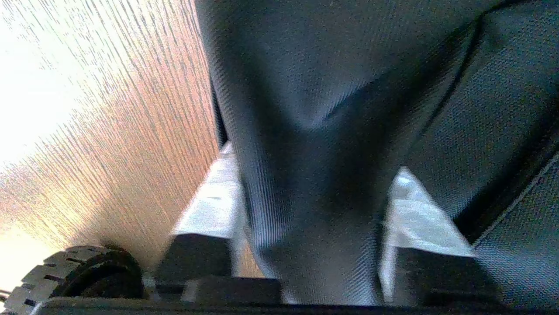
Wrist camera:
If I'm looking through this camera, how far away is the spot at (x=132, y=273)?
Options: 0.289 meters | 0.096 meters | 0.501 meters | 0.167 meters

0.289 meters

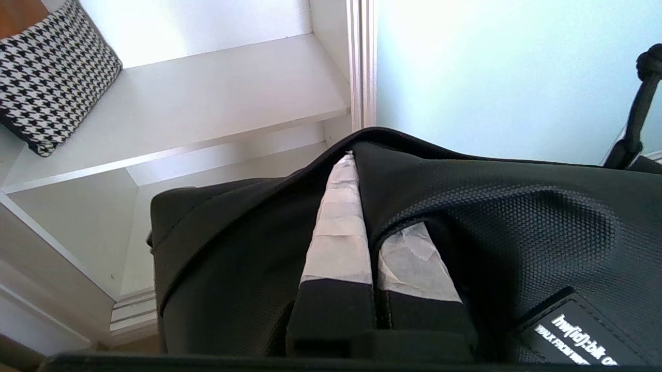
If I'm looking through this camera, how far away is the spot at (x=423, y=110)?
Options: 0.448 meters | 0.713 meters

0.713 meters

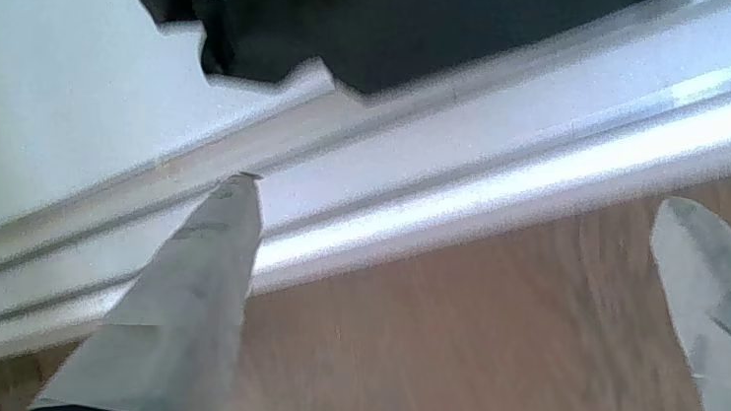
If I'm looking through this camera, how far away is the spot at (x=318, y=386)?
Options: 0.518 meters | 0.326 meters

0.518 meters

